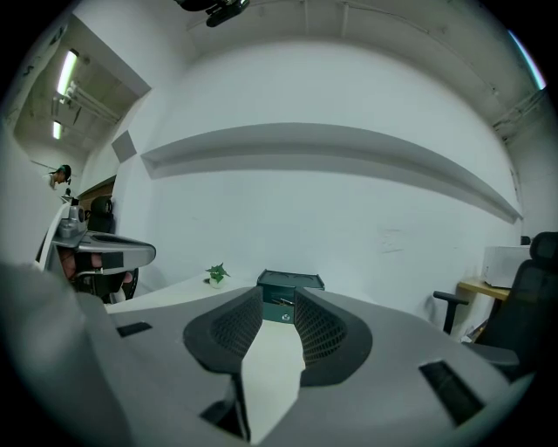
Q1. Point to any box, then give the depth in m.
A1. (289, 282), 0.484 meters

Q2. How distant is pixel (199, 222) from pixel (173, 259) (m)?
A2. 0.334

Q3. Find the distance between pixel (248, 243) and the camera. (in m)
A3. 0.644

